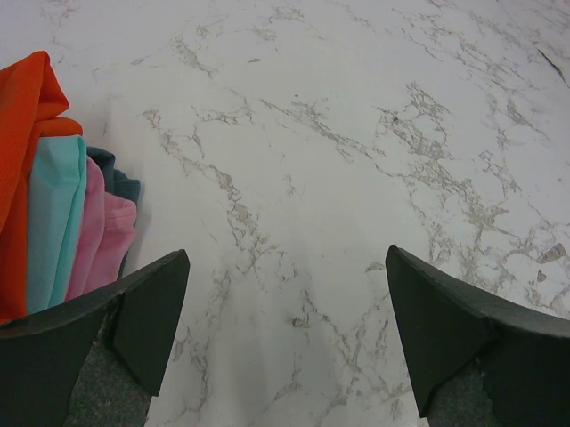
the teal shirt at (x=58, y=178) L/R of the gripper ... left
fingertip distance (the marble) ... 16 cm
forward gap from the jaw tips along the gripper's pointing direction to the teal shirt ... 5 cm
